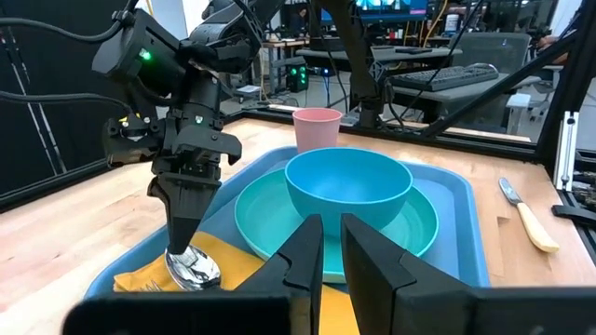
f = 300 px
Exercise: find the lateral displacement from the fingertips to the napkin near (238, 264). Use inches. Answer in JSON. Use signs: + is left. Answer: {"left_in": 3.1}
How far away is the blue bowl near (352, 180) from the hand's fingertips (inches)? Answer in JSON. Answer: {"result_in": 12.7}
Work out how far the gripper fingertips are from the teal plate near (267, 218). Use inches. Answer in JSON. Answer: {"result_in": 12.2}
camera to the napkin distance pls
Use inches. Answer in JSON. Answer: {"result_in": 12.9}
